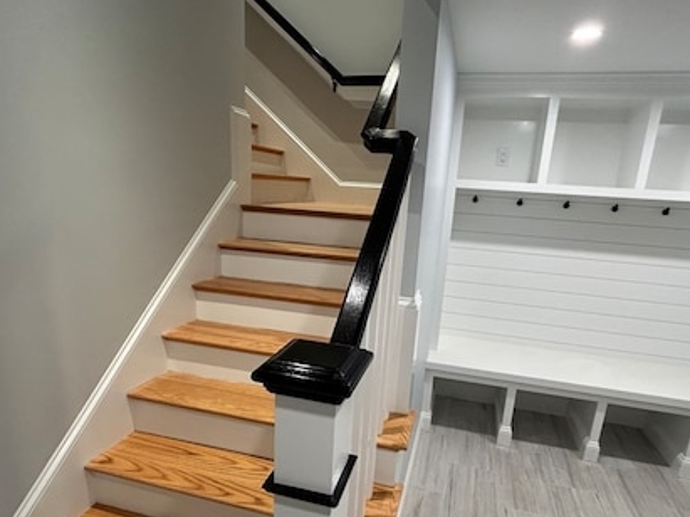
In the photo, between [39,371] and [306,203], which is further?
[306,203]

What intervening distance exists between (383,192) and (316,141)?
2076 mm

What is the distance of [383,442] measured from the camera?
1.39m

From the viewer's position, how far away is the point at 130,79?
1525 mm

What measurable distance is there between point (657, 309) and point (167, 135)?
3082 mm

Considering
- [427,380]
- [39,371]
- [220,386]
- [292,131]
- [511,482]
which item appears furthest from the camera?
[292,131]

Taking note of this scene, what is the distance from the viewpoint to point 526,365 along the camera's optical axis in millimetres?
2556

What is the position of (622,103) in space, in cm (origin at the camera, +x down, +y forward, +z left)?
(-89, 252, -164)

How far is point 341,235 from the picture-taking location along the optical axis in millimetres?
2120

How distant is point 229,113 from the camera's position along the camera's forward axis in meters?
2.18

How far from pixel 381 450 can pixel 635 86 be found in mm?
2390

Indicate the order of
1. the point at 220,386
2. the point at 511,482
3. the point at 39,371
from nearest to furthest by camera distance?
the point at 39,371 < the point at 220,386 < the point at 511,482

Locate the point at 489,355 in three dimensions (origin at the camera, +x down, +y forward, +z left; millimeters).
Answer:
(659, 2684, -966)

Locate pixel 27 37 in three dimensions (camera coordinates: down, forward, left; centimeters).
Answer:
(-57, 117, 83)

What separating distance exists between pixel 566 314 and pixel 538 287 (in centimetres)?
28

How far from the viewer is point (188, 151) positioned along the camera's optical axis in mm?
1863

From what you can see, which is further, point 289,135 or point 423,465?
point 289,135

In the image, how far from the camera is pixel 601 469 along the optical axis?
2.37m

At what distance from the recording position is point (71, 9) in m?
1.30

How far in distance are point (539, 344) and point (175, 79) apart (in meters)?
2.74

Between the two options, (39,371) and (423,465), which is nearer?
(39,371)

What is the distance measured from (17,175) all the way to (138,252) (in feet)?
1.66

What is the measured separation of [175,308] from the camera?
1.79 m
